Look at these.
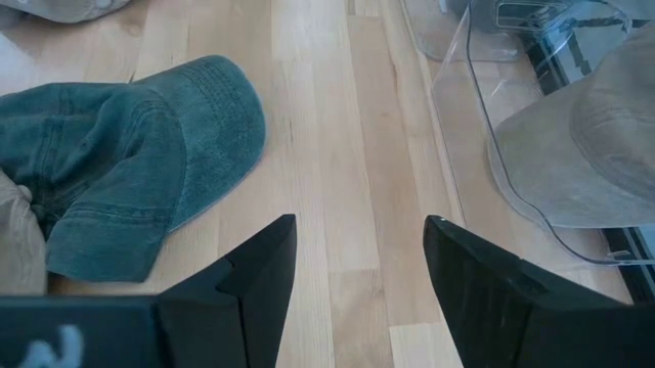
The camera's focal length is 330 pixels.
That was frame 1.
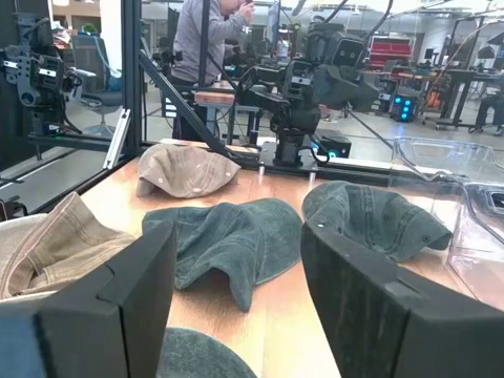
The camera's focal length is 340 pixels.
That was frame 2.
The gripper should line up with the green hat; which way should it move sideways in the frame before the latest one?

left

